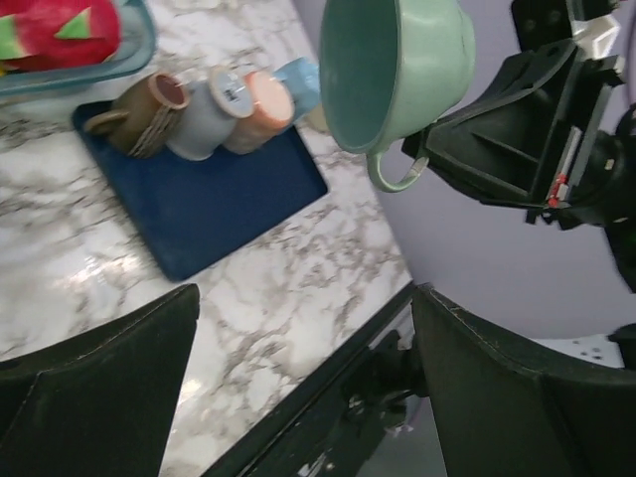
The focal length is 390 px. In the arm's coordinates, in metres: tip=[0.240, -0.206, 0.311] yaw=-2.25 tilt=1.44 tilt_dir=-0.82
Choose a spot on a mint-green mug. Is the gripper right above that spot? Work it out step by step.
Mint-green mug: pixel (376, 59)
Spot straight below the gripper: (58, 382)
Error right in the image ≈ 0.030 m
Error up in the image ≈ 0.148 m
Image right, in the arm's axes = (cos(yaw), sin(yaw)) = (cos(-2.25), sin(-2.25)) = (-0.628, -0.778)
Image up, in the arm's axes = (-sin(yaw), cos(yaw)) = (0.778, -0.628)
Move = error right × image right + error up × image up = 0.030 × (-0.628, -0.778) + 0.148 × (0.778, -0.628) = (0.096, -0.116) m
New position = tip + move = (0.240, -0.206) + (0.096, -0.116) = (0.336, -0.322) m
Distance to move = √(0.096² + (-0.116)²) = 0.151 m
Lined up (within 0.02 m)? 0.151 ≥ 0.02, so no
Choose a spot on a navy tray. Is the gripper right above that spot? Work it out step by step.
Navy tray: pixel (195, 213)
Spot straight below the gripper: (58, 382)
Error right in the image ≈ 0.089 m
Error up in the image ≈ 0.210 m
Image right, in the arm's axes = (cos(yaw), sin(yaw)) = (cos(-2.25), sin(-2.25)) = (-0.628, -0.778)
Image up, in the arm's axes = (-sin(yaw), cos(yaw)) = (0.778, -0.628)
Move = error right × image right + error up × image up = 0.089 × (-0.628, -0.778) + 0.210 × (0.778, -0.628) = (0.107, -0.201) m
New position = tip + move = (0.240, -0.206) + (0.107, -0.201) = (0.347, -0.407) m
Distance to move = √(0.107² + (-0.201)²) = 0.228 m
Lined up (within 0.02 m)? 0.228 ≥ 0.02, so no
